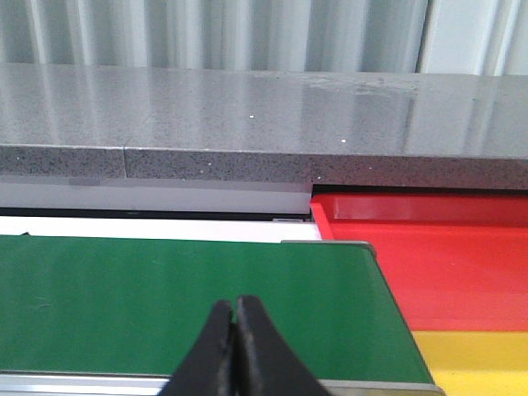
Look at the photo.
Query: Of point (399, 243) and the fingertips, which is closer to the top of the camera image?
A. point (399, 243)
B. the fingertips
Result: A. point (399, 243)
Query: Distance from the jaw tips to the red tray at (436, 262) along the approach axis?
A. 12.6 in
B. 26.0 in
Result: A. 12.6 in
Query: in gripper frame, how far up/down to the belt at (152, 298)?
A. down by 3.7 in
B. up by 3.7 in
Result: A. down by 3.7 in
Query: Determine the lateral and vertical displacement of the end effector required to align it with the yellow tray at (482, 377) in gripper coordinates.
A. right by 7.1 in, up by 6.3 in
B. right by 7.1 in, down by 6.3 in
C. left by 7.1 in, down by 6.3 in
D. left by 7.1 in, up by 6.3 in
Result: B. right by 7.1 in, down by 6.3 in
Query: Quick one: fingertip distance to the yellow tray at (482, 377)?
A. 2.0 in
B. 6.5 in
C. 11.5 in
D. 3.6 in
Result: C. 11.5 in
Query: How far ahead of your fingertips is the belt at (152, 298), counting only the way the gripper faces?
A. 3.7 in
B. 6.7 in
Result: B. 6.7 in
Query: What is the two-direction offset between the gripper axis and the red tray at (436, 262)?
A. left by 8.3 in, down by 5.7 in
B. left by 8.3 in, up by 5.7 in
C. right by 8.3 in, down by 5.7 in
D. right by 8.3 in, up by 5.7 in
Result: C. right by 8.3 in, down by 5.7 in
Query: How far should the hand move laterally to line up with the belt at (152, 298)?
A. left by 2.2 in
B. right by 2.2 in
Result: A. left by 2.2 in
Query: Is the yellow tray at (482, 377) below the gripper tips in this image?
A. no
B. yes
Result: B. yes
